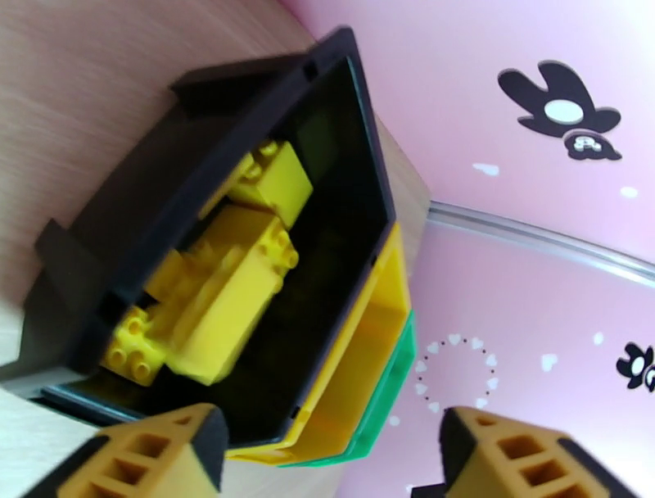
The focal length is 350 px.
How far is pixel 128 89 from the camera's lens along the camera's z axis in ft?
0.376

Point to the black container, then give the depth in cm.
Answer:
(362, 115), 13.7 cm

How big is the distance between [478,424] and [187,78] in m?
0.168

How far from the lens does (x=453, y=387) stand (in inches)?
23.68

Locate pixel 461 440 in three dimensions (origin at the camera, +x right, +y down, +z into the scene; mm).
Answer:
(35, 49, 76)

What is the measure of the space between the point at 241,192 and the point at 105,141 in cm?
7.5

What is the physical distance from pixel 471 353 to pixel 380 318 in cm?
39.9

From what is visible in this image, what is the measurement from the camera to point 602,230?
395 millimetres

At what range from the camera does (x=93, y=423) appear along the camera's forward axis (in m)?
0.096

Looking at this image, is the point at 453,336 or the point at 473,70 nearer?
the point at 473,70

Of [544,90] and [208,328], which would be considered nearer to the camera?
[208,328]

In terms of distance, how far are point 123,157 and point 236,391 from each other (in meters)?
0.124

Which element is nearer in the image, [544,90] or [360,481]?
[544,90]

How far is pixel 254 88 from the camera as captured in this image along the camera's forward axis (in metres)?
0.107

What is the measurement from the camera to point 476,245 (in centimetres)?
61.1

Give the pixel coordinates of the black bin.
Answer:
(246,99)

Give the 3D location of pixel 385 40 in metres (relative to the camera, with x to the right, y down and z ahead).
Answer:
(0.038, -0.147, 0.198)

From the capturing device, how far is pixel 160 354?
0.133m

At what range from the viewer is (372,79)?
258 millimetres
